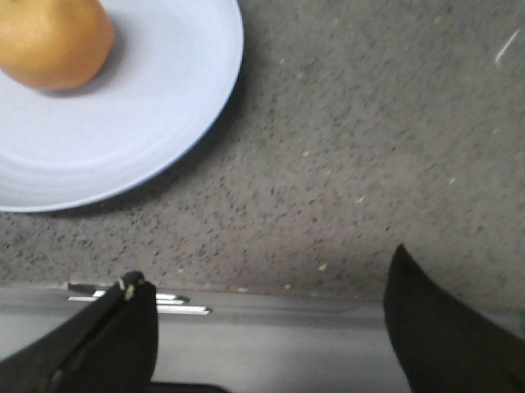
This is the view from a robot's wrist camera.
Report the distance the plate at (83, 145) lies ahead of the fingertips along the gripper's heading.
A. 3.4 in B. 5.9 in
B
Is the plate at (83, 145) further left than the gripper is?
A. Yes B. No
A
